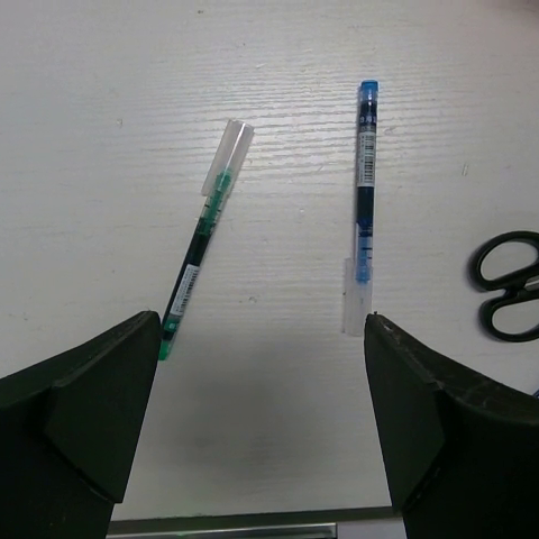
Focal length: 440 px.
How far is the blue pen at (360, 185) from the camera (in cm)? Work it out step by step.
Physical size ≈ 14.3 cm
Opposite edges: (356, 335), (364, 81)
Size in pixels = √((364 − 356)² + (335 − 81)²) = 254 px
Depth = focal length × physical size ÷ size in pixels = 440 × 14.3 ÷ 254 = 24.8 cm
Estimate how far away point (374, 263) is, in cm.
25.6
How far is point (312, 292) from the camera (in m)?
0.257
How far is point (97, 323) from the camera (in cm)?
25.6
